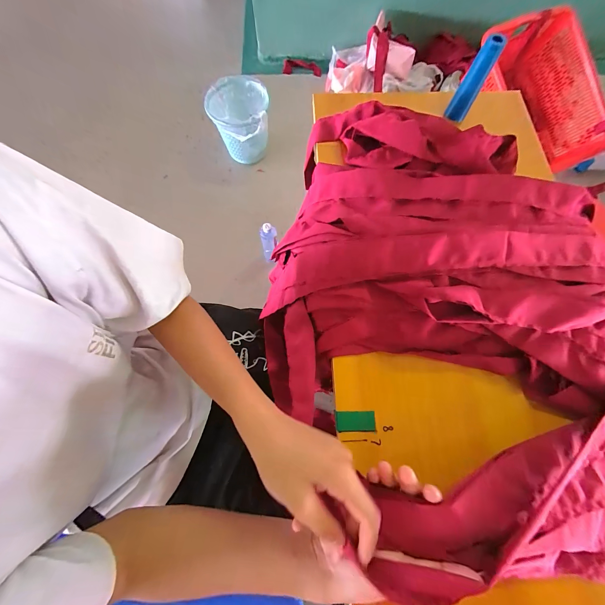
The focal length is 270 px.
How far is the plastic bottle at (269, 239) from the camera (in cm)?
107.8
